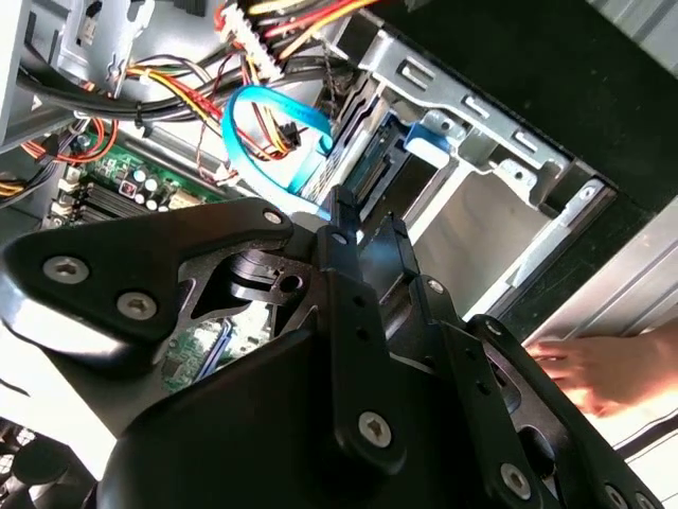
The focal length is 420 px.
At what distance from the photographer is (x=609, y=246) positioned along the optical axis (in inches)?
6.21

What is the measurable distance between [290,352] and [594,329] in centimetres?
42.0

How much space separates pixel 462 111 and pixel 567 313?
33.1cm

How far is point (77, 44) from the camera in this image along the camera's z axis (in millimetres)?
222

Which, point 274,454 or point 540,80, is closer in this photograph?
point 274,454

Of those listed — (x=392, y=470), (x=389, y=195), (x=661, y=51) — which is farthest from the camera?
(x=661, y=51)

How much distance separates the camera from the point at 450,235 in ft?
0.903

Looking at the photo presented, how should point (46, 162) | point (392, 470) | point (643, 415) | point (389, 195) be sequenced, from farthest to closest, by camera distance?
1. point (643, 415)
2. point (46, 162)
3. point (389, 195)
4. point (392, 470)

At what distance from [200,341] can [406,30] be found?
1.099ft

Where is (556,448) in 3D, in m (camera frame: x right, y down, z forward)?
(0.048, 0.043, 0.090)

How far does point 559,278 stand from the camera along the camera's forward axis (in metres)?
0.165

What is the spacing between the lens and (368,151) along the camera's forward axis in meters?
0.164

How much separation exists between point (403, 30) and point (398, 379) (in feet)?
0.318

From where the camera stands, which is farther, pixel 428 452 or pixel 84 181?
pixel 84 181

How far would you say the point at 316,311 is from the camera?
9.3 centimetres

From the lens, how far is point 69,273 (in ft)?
0.226

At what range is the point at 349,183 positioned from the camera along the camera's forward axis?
0.170 meters

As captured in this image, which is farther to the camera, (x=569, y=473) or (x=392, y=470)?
(x=569, y=473)

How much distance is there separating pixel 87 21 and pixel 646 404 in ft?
1.670

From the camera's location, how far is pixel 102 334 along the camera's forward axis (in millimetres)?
63

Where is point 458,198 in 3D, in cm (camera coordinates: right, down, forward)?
(8.2, -3.7, 28.6)

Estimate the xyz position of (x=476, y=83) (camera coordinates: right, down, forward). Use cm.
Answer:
(4.3, -5.2, 12.8)

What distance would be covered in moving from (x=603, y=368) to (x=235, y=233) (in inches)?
15.88
